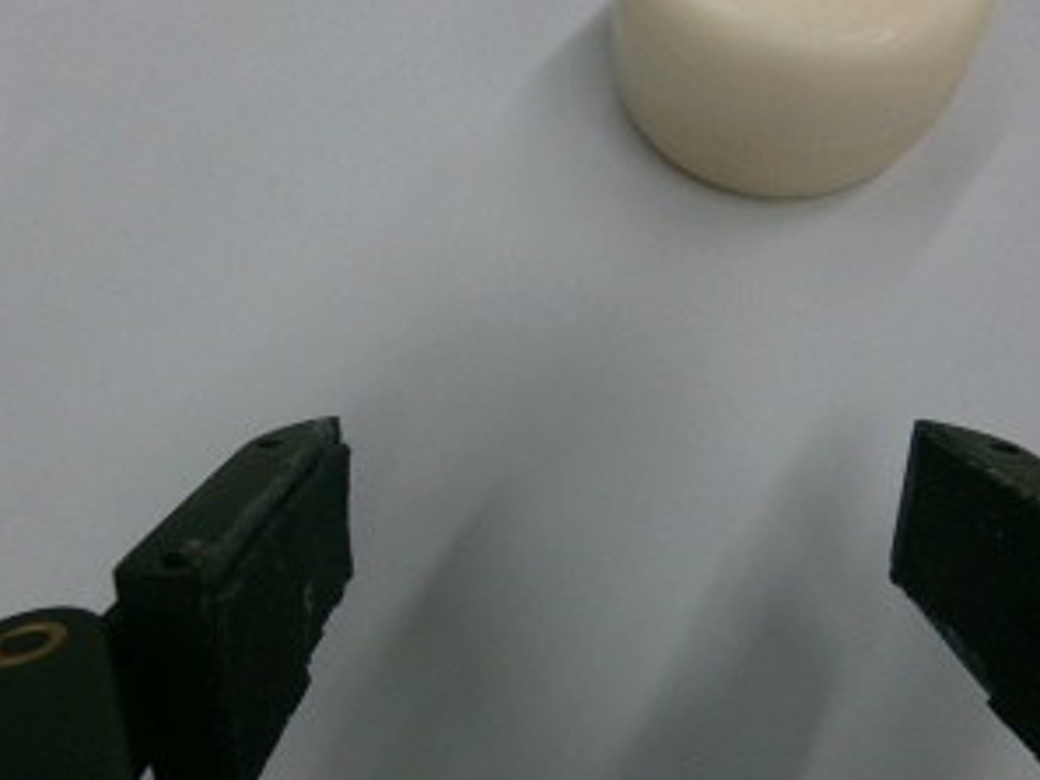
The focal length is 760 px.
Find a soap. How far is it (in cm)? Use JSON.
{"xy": [800, 75], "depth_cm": 11.7}
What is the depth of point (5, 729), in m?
0.055
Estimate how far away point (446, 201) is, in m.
0.152
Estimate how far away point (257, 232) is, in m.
0.151
